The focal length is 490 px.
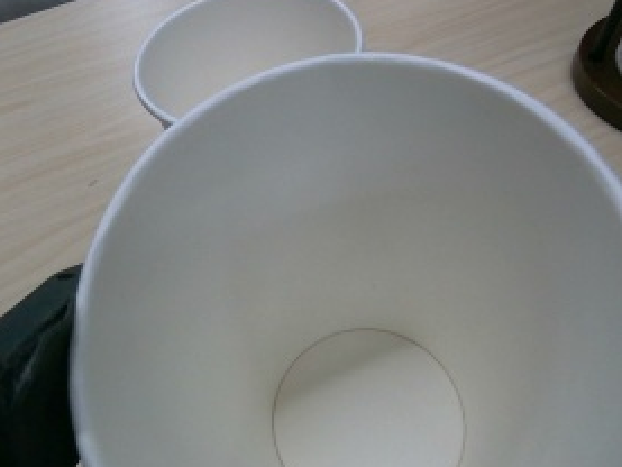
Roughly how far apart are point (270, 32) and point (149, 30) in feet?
0.616

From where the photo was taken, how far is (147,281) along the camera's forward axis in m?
0.083

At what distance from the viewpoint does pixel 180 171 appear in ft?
0.274

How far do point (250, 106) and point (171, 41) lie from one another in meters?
0.109

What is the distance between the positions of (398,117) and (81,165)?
225 mm

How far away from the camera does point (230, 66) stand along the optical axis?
19.3 centimetres

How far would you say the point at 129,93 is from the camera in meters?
0.297

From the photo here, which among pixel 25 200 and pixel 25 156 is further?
pixel 25 156

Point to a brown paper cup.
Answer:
(371, 313)

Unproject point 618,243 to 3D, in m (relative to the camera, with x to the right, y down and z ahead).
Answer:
(0.041, 0.001, 0.066)

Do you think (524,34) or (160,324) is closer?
(160,324)

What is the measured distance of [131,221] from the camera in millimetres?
77

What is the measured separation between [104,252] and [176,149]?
0.021 metres

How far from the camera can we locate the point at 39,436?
0.204ft

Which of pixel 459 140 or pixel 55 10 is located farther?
pixel 55 10

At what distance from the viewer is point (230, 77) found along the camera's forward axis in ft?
0.639

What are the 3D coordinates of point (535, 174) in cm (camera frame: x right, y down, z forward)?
(3.5, -0.9, 7.9)

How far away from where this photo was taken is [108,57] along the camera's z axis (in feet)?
1.051
